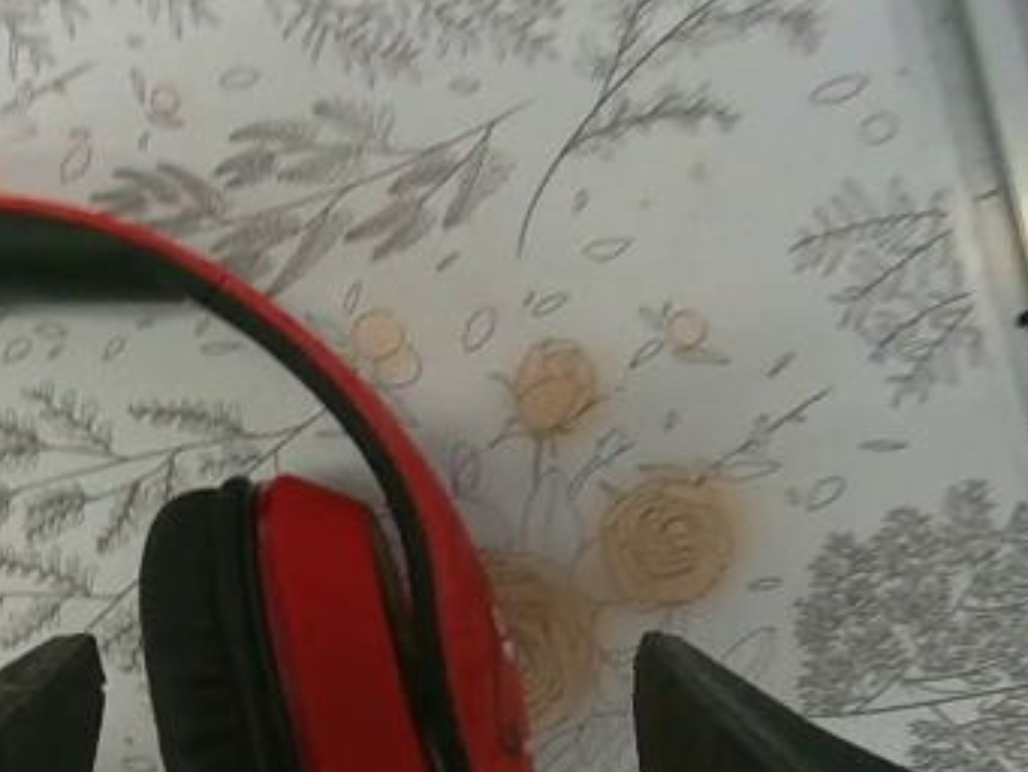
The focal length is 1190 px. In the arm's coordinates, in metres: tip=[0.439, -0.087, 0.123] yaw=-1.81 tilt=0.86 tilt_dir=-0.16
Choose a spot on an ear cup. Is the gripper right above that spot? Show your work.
Ear cup: at (230, 749)
Spot straight below the gripper: (388, 631)
Gap right in the picture ≈ -0.024 m
Gap up in the picture ≈ -0.018 m
Picture right, in the arm's axes = (cos(yaw), sin(yaw)) = (cos(-1.81), sin(-1.81)) = (-0.237, -0.972)
Picture up, in the arm's axes = (-sin(yaw), cos(yaw)) = (0.972, -0.237)
Move = gap right × picture right + gap up × picture up = -0.024 × (-0.237, -0.972) + (-0.018) × (0.972, -0.237) = (-0.012, 0.028) m
Target = tip + move = (0.439, -0.087) + (-0.012, 0.028) = (0.427, -0.059) m
Length of the move = √((-0.012)² + 0.028²) = 0.030 m
Lined up (within 0.02 m)? 0.030 ≥ 0.02, so no
